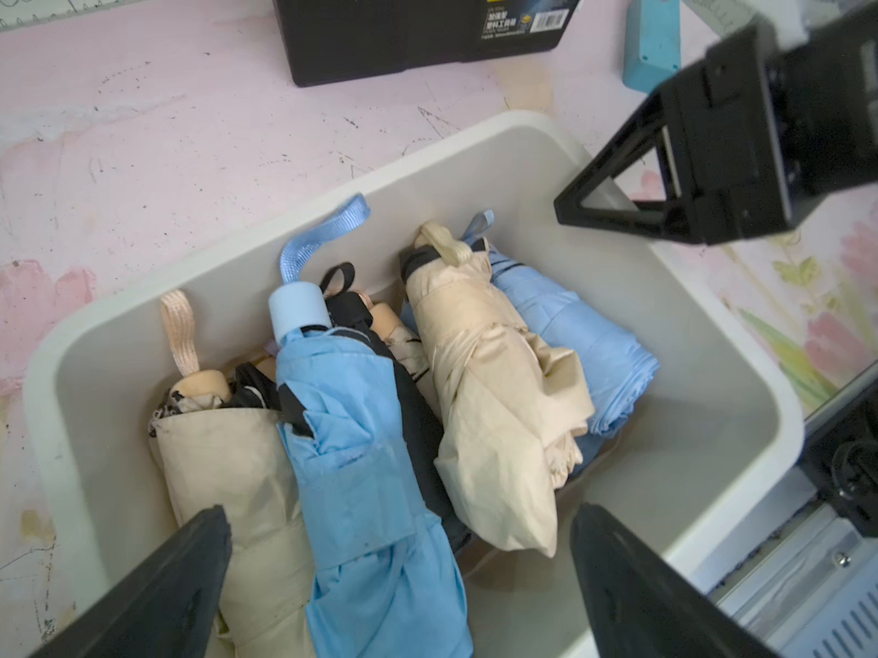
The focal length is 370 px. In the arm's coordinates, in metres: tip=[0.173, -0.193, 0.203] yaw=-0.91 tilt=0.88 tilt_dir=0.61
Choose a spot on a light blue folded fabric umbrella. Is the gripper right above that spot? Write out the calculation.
Light blue folded fabric umbrella: at (348, 455)
Spot straight below the gripper: (394, 516)
Error right in the image ~ -0.019 m
Error up in the image ~ 0.021 m
Image right, in the arm's axes = (cos(yaw), sin(yaw)) = (cos(-0.91), sin(-0.91)) = (0.614, -0.790)
Image up, in the arm's axes = (-sin(yaw), cos(yaw)) = (0.790, 0.614)
Move = error right * image right + error up * image up = -0.019 * (0.614, -0.790) + 0.021 * (0.790, 0.614) = (0.005, 0.028) m
Target = tip + move = (0.173, -0.193) + (0.005, 0.028) = (0.178, -0.165) m
Distance to move = sqrt(0.005**2 + 0.028**2) = 0.028 m
Lined up (within 0.02 m)? 0.028 >= 0.02, so no
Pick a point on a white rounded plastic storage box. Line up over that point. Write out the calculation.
White rounded plastic storage box: at (68, 363)
Spot straight below the gripper: (394, 516)
Error right in the image ~ -0.138 m
Error up in the image ~ 0.055 m
Image right, in the arm's axes = (cos(yaw), sin(yaw)) = (cos(-0.91), sin(-0.91)) = (0.614, -0.790)
Image up, in the arm's axes = (-sin(yaw), cos(yaw)) = (0.790, 0.614)
Move = error right * image right + error up * image up = -0.138 * (0.614, -0.790) + 0.055 * (0.790, 0.614) = (-0.041, 0.143) m
Target = tip + move = (0.173, -0.193) + (-0.041, 0.143) = (0.132, -0.050) m
Distance to move = sqrt((-0.041)**2 + 0.143**2) = 0.149 m
Already lined up (within 0.02 m)? 0.149 >= 0.02, so no
